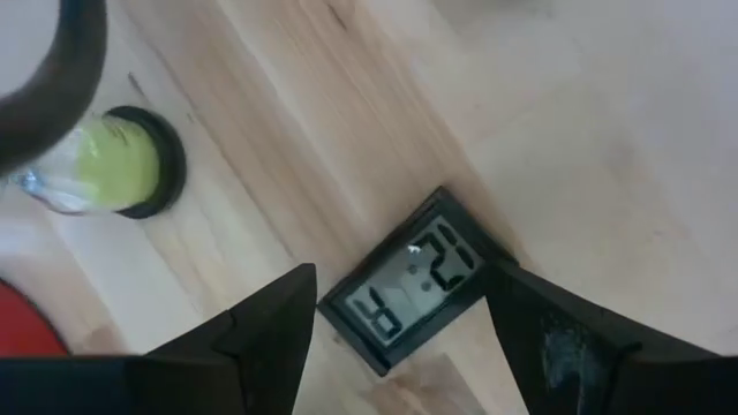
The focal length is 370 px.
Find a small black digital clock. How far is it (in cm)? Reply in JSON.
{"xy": [413, 286], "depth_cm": 13.0}
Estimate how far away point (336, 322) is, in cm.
13.9
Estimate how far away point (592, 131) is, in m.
0.115
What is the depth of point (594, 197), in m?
0.118
